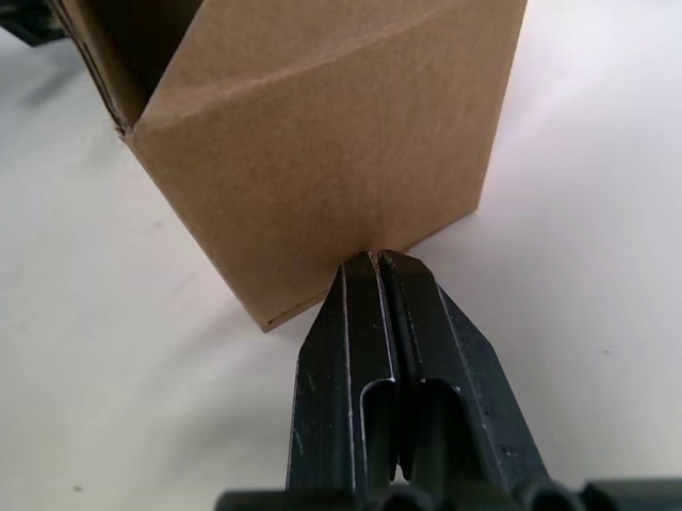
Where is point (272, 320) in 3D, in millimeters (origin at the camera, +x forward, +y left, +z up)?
(102, 17, -17)

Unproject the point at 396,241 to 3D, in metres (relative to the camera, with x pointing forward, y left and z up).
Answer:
(0.104, -0.013, 0.003)

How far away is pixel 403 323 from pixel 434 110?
4.0 cm

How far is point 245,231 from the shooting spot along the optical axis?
7.4 cm

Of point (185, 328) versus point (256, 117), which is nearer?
point (256, 117)

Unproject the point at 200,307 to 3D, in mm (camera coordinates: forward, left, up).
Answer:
(110, 37, -14)

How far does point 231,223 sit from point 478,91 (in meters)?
0.053

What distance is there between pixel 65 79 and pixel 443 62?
0.188 m

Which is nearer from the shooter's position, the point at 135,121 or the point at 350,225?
the point at 135,121

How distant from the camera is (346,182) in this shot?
7.9cm

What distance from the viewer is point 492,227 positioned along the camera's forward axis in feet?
0.369

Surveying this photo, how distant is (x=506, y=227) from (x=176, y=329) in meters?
0.091

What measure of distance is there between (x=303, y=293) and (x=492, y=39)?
6.5 centimetres

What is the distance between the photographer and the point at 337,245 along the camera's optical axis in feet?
0.299

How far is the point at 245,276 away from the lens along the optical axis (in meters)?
0.084

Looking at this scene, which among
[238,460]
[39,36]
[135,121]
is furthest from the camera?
[39,36]

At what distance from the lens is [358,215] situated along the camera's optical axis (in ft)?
0.288

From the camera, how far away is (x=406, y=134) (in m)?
0.079

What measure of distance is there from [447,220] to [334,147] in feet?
0.164

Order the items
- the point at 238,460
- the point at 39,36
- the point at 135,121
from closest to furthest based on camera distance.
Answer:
the point at 135,121 < the point at 238,460 < the point at 39,36

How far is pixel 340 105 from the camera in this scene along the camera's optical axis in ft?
0.218

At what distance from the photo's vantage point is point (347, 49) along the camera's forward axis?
61 millimetres

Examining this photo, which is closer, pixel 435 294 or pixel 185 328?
pixel 435 294
